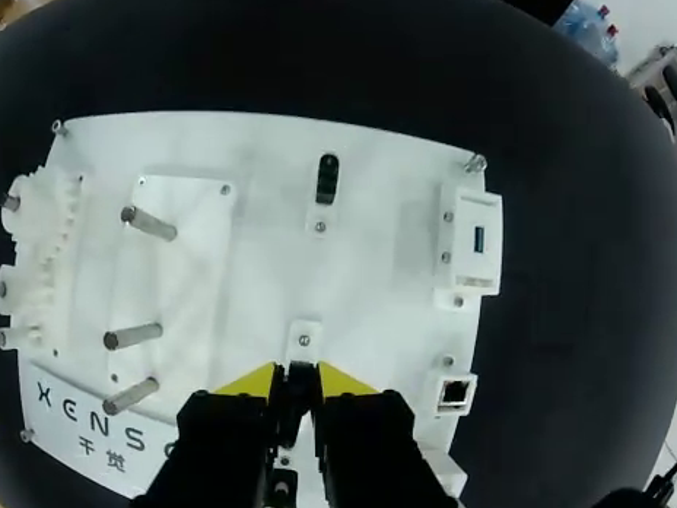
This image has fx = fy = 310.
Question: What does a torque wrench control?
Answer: How tightly a fastener is turned

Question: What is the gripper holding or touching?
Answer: It seems to have a small black object between its fingers.

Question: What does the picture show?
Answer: A black gripper with yellow parts reaches over a white board fitted with metal pegs, sockets and gear-like pieces on a black surface.

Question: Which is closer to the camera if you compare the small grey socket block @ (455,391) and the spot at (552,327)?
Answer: the small grey socket block @ (455,391)

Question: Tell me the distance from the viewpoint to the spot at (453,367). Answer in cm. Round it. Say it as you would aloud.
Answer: fourteen centimetres

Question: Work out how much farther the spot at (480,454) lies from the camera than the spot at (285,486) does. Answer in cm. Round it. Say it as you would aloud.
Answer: three centimetres

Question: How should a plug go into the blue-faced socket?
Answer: Line it up, then push gently

